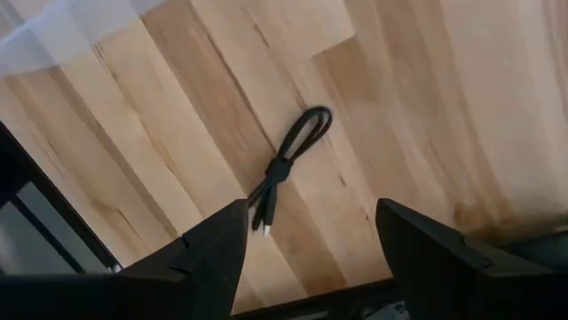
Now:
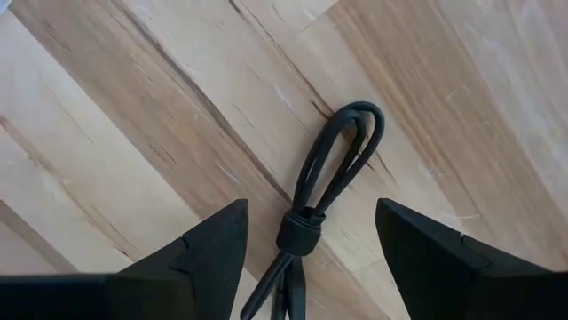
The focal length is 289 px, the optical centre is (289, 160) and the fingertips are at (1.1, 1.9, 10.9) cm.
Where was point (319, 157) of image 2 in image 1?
[295, 131]
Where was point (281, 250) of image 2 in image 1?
[267, 176]
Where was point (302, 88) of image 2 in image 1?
[292, 91]
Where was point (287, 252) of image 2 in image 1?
[269, 179]
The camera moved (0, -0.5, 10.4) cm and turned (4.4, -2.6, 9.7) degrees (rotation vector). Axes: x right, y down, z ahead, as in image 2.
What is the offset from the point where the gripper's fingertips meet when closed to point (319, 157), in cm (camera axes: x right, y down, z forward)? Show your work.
Same point in image 1: (295, 131)
Lens distortion: small, but the point shifts too little to triangulate reliably
Depth: about 12.1 cm
Right of the camera = (x - centre x) * depth / focal length = (319 - 289) * 12.1 / 289 = 1.3 cm
Down from the camera = (y - centre y) * depth / focal length = (157 - 160) * 12.1 / 289 = -0.1 cm
From the fingertips = (right, down, depth) - fingertips = (1.3, -0.1, 12.1) - (1.1, 1.9, 10.9) = (0.2, -2.0, 1.2) cm
Between the fingers? no
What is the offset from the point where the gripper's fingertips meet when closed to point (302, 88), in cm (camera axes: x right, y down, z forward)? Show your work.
Same point in image 1: (292, 91)
Lens distortion: small, but the point shifts too little to triangulate reliably
Depth: about 11.8 cm
Right of the camera = (x - centre x) * depth / focal length = (302 - 289) * 11.8 / 289 = 0.5 cm
Down from the camera = (y - centre y) * depth / focal length = (88 - 160) * 11.8 / 289 = -2.9 cm
From the fingertips = (right, down, depth) - fingertips = (0.5, -2.9, 11.8) - (1.1, 1.9, 10.9) = (-0.6, -4.8, 0.9) cm
Between the fingers? no
